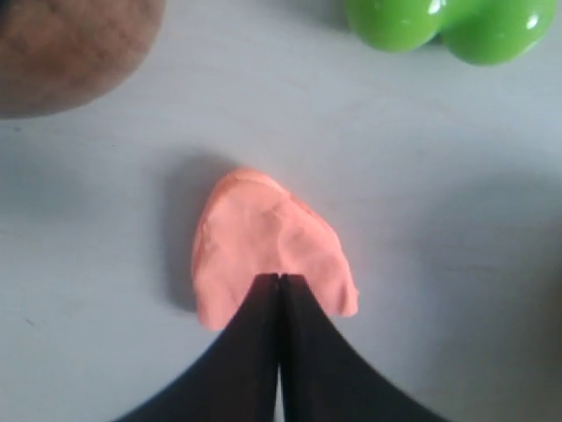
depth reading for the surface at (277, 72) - 5.7 in
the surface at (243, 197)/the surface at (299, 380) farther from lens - the surface at (243, 197)
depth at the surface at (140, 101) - 5.7 in
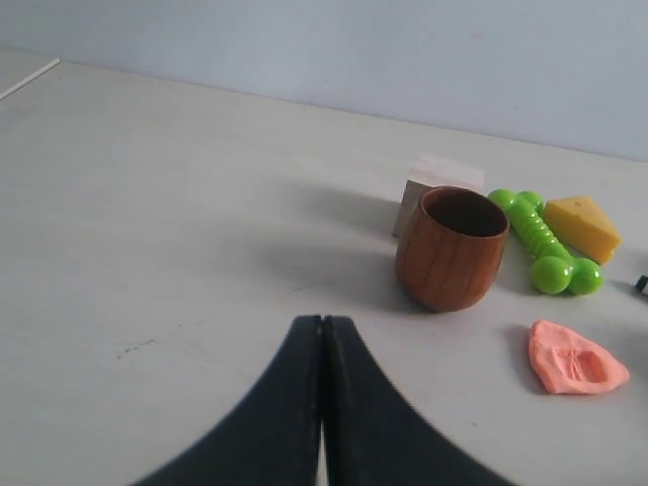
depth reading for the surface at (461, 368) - 13.4 in
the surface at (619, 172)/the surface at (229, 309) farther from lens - the surface at (619, 172)
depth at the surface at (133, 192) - 17.5 in
